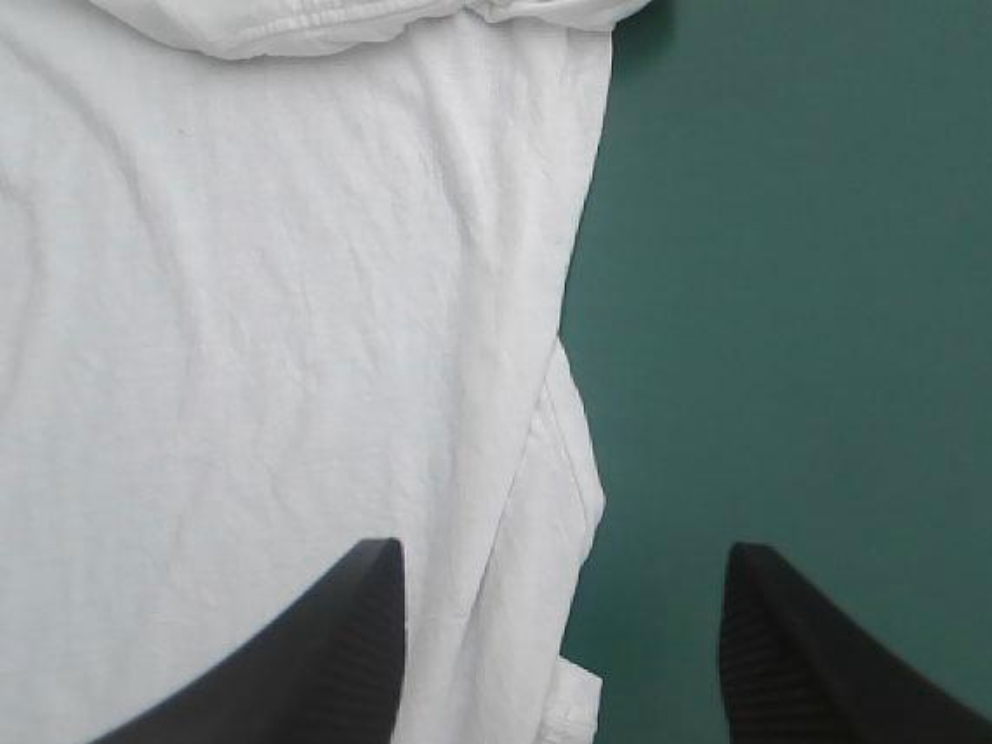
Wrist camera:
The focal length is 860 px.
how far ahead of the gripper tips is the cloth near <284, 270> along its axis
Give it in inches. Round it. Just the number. 10
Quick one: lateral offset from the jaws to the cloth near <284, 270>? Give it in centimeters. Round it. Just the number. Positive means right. -12
